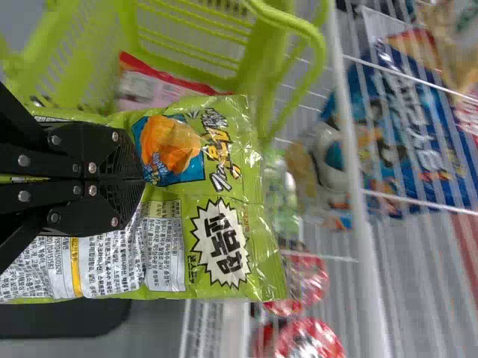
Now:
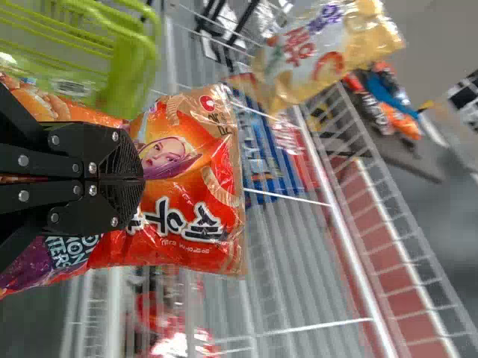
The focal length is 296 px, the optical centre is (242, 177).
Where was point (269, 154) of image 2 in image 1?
[446, 145]
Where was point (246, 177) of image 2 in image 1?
[414, 174]
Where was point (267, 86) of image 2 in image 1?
[458, 50]
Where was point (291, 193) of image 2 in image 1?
[476, 201]
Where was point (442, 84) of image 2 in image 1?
out of view
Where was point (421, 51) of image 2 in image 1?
out of view
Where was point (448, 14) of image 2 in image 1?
out of view
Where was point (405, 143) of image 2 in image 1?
out of view
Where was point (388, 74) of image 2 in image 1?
out of view
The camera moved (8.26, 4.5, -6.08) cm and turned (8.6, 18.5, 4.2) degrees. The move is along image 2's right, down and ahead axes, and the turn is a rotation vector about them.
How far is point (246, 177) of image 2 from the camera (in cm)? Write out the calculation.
Same point in image 1: (414, 174)
Lens distortion: small
With the camera's turn undone = (414, 174) rotated by (-8.6, -18.5, -4.2) degrees = (305, 209)
Parallax in x = 305 - 246 = 59 px
Pixels from centre = 305 - 242 = 63 px
Depth = (focal length × move right - pixels from centre × move ahead) / parallax = (296 × 8.26 - 63 × (-6.08)) / 59 = (2444.96 - (-383.04)) / 59 = 2828 / 59 = 47.9 cm
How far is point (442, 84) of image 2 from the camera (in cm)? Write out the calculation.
Same point in image 1: out of view, so can't triangulate
Estimated depth ≈ 197.0 cm
